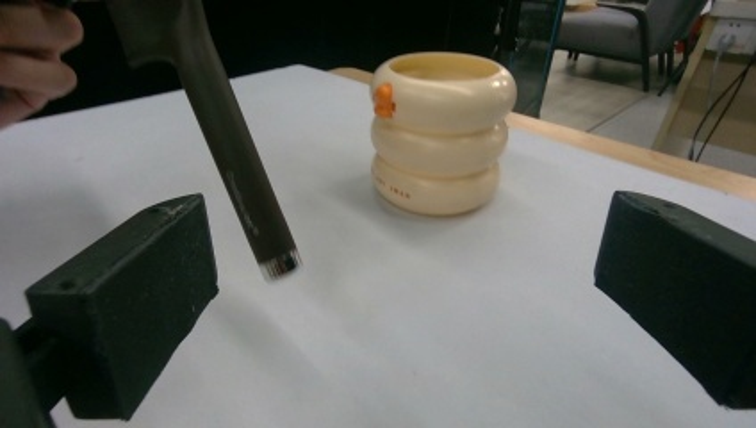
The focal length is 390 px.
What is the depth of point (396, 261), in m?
0.252
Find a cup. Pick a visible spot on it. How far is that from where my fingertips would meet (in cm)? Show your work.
Where the fingertips would meet: pixel (408, 236), depth ≈ 11.2 cm
Cup: pixel (444, 93), depth ≈ 23.6 cm
Ahead = object depth − fingertip depth = 23.6 − 11.2 = 12.4 cm
Right of the fingertips ≈ 3.2 cm
Down from the fingertips ≈ -8.0 cm
Straight-line distance = √(ahead² + right² + down²) = √(12.4² + 3.2² + (-8.0)²) = 15.1 cm
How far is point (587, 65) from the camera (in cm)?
346.1
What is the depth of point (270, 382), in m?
0.182
